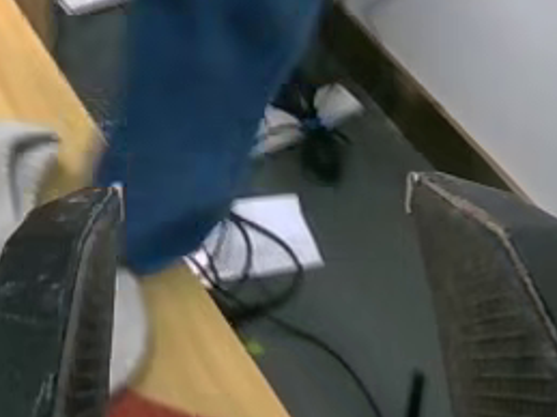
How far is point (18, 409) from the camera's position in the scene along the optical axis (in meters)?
0.063

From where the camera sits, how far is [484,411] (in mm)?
85

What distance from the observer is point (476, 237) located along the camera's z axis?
8.6 cm

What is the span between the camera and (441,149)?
1.294m

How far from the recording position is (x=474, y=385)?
0.088m

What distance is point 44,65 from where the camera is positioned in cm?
42.4

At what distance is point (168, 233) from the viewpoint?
328 mm

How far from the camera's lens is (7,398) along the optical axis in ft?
0.210

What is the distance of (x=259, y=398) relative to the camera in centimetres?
31.7
